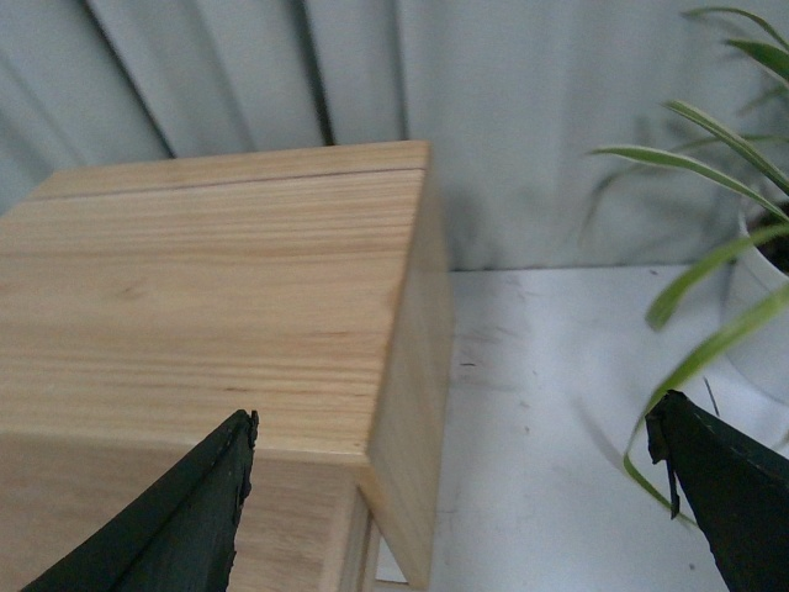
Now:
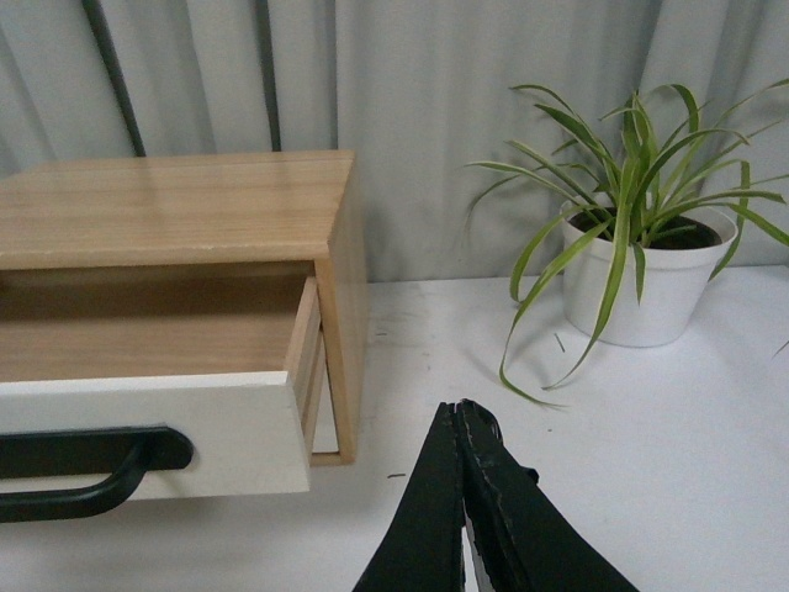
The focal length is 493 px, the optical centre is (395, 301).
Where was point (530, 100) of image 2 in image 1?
[715, 32]
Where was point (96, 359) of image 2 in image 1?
[100, 516]
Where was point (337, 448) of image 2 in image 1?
[405, 580]
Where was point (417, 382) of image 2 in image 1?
[511, 454]
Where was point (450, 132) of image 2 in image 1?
[574, 93]
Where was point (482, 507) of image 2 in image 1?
on the gripper
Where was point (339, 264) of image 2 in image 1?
[394, 425]
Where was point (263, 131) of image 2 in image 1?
[304, 114]
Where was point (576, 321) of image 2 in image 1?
[741, 363]
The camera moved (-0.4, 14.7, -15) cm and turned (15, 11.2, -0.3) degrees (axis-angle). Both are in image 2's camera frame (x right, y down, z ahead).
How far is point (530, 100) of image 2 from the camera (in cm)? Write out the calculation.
Match in image 1: (715, 32)
Lens distortion: small
With the camera's turn undone = (715, 32) rotated by (-15, -11.2, 0.3) degrees = (571, 199)
Disparity in y = 199 − 100 = 99 px
Pixels from centre = 199 − 301 = -102 px
Depth = (focal length × move down − pixels from centre × move ahead) / disparity = (493 × 14.7 − (-102) × (-15)) / 99 = (7247.1 − 1530) / 99 = 5717.1 / 99 = 57.7 cm
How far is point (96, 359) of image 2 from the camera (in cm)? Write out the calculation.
Match in image 1: (100, 516)
Lens distortion: small
With the camera's turn undone = (100, 516) rotated by (-15, -11.2, 0.3) degrees = (-133, 753)
Disparity in y = 753 − 359 = 394 px
Pixels from centre = 753 − 301 = 452 px
Depth = (focal length × move down − pixels from centre × move ahead) / disparity = (493 × 14.7 − 452 × (-15)) / 394 = (7247.1 − (-6780)) / 394 = 14027.1 / 394 = 35.6 cm
